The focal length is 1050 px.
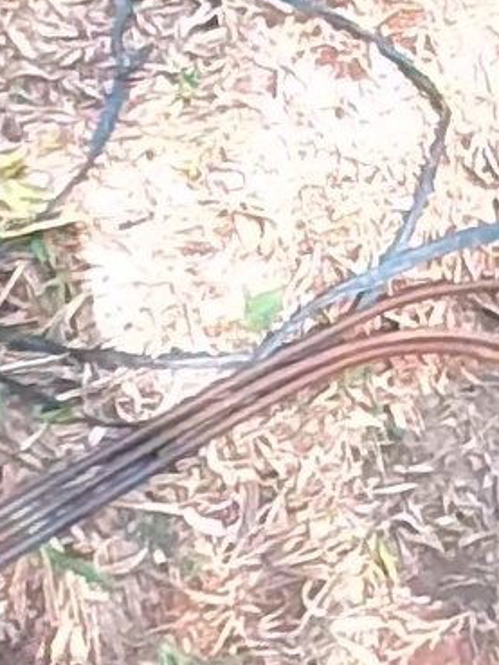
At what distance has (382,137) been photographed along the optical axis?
0.65 metres

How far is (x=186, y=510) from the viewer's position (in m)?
0.60

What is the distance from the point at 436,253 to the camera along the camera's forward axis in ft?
2.07

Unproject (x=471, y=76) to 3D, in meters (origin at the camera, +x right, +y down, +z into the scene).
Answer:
(0.144, -0.166, 0.661)

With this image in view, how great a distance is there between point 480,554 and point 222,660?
0.16 metres

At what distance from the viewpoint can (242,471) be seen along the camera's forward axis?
0.61 meters

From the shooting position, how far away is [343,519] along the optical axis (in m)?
0.61

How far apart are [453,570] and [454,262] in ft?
0.61

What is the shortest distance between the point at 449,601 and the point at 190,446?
17.2cm

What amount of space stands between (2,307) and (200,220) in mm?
126

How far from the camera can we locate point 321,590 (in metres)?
0.60

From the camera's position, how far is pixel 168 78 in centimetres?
64.8

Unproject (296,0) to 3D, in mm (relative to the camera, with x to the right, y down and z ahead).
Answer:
(31, -218, 674)

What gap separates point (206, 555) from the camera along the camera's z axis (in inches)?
23.38

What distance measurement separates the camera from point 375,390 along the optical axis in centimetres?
63.1

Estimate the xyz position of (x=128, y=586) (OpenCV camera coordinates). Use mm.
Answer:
(-65, 137, 585)
